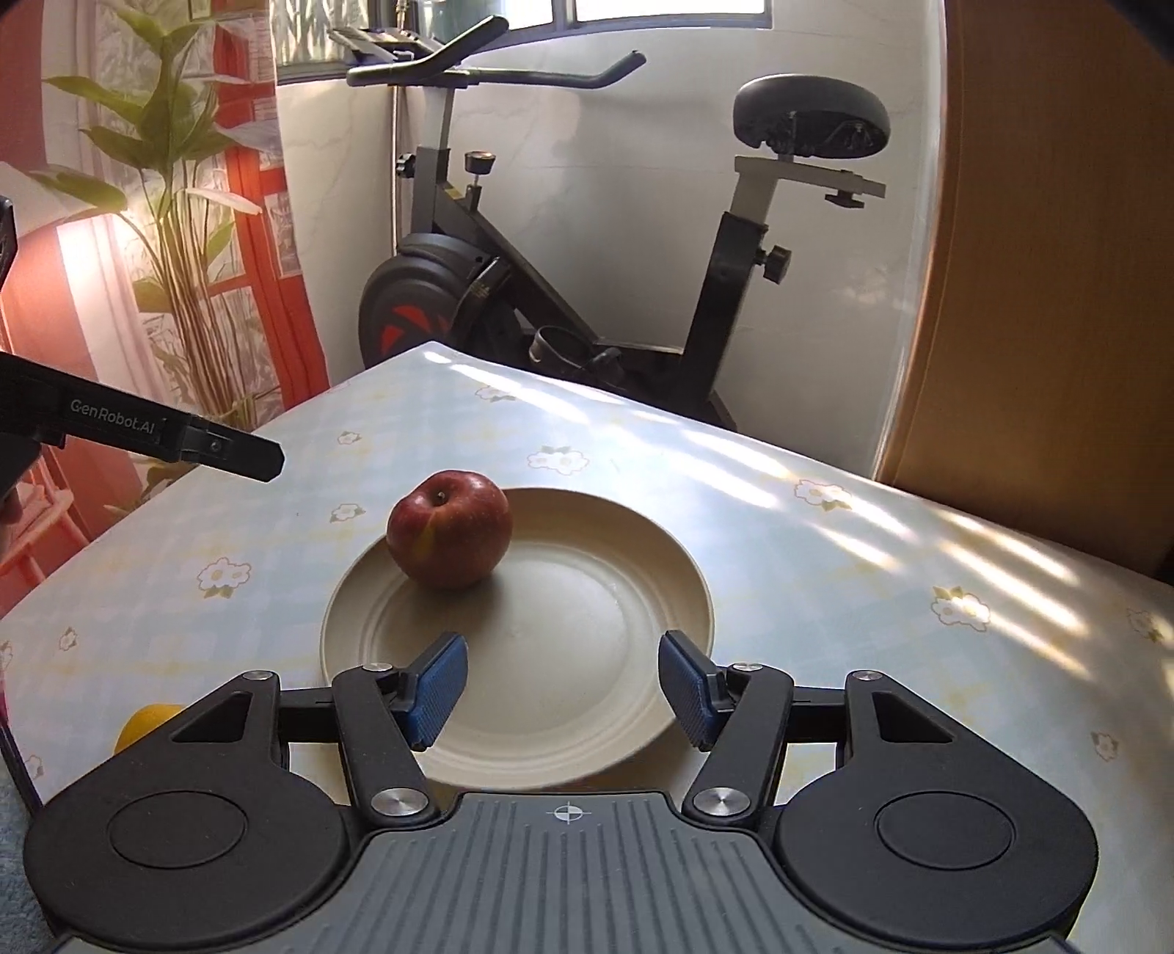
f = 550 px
- Which is more close to camera, the red apple at [450, 539] or the leafy plant at [168, 219]?
- The red apple.
- Which is more close to camera, the exercise bike at [527, 279] or the cream plate at [600, 624]?
- The cream plate.
- What's the red apple at [450, 539]'s width? A rough figure will do.
- 7 centimetres wide.
- What's the depth of the flowered tablecloth at [880, 574] in this frame? A rough figure will do.
- Roughly 30 centimetres.
